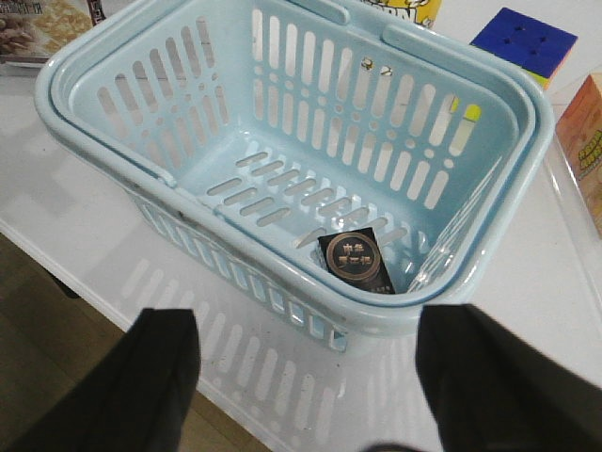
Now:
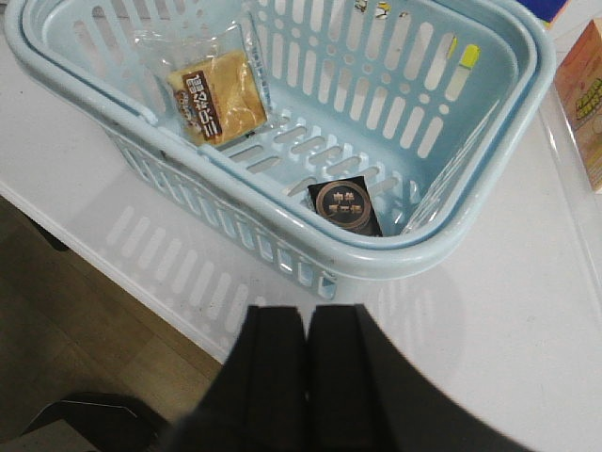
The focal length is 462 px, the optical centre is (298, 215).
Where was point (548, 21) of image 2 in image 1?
[547, 77]
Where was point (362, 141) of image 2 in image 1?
[370, 192]
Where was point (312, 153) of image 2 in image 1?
[322, 205]
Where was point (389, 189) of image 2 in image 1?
[398, 239]
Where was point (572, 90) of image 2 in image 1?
[574, 141]
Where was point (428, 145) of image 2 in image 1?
[435, 197]
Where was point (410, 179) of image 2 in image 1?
[418, 229]
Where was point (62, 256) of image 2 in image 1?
[74, 303]
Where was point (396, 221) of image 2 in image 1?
[406, 271]
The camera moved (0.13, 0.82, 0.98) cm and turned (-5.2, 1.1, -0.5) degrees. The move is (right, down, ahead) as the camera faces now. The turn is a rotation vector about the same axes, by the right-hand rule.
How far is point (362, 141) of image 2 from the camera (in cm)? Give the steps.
In image 1: (370, 192)
Lens distortion: small
Without the rotation = (370, 192) rotated by (5.2, -1.1, 0.5) degrees = (362, 150)
Shift in y = 150 - 141 = 9 px, too small to triangulate
Estimated depth ≈ 46.9 cm
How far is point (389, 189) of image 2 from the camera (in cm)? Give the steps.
In image 1: (398, 239)
Lens distortion: small
Without the rotation = (398, 239) rotated by (5.2, -1.1, 0.5) degrees = (389, 198)
Shift in y = 198 - 189 = 9 px, too small to triangulate
Estimated depth ≈ 45.0 cm
